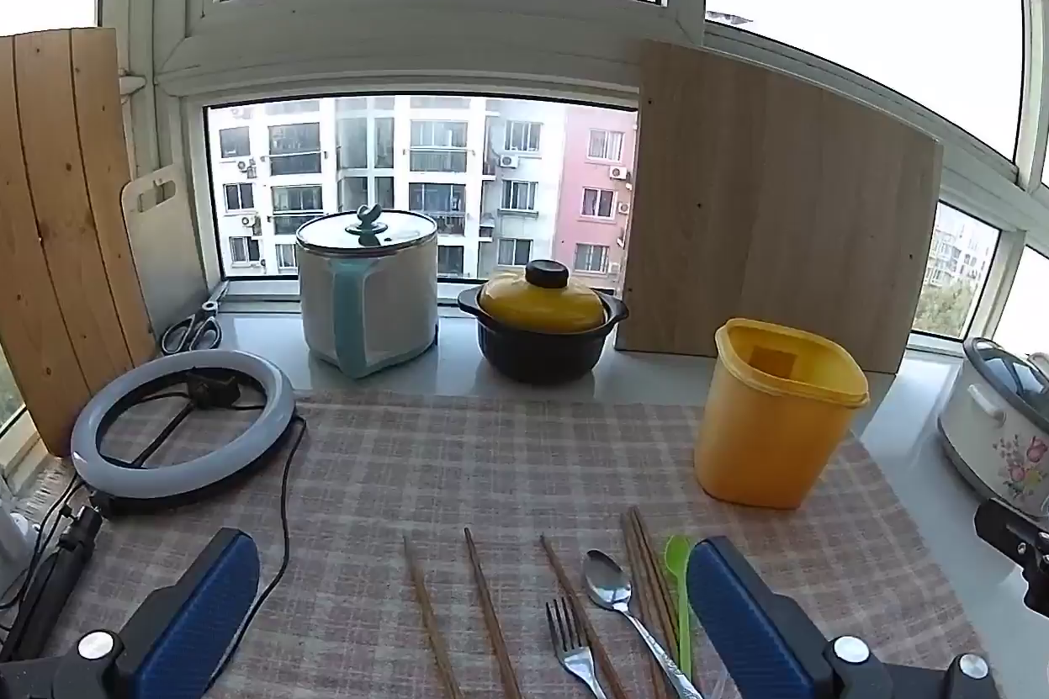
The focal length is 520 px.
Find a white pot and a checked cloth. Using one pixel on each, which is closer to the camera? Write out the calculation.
White pot: at (373, 293), depth ≈ 53.0 cm
Checked cloth: at (339, 499), depth ≈ 42.6 cm
Depths: 42.6 < 53.0
Closer: checked cloth
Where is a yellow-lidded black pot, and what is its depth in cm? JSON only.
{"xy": [541, 318], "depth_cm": 55.0}
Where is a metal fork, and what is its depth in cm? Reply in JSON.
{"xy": [582, 666], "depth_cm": 30.2}
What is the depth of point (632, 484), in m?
0.456
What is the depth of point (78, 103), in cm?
38.4
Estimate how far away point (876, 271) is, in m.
0.596
